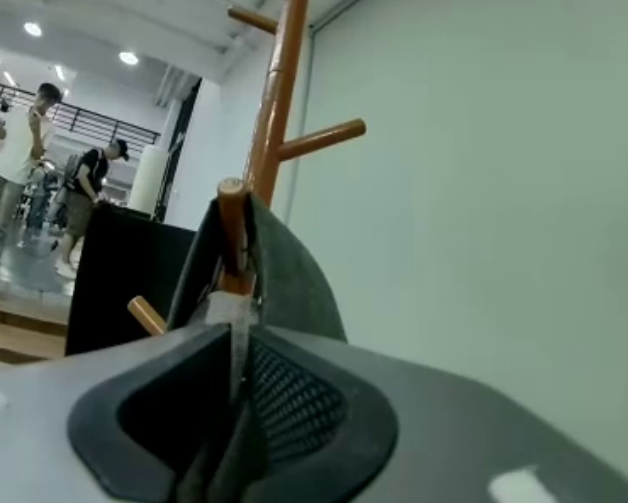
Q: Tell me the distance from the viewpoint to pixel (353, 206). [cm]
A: It's about 104.9 centimetres away.
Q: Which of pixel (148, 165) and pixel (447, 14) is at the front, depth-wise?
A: It's pixel (148, 165).
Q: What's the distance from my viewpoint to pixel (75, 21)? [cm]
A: Estimated at 100.4 centimetres.
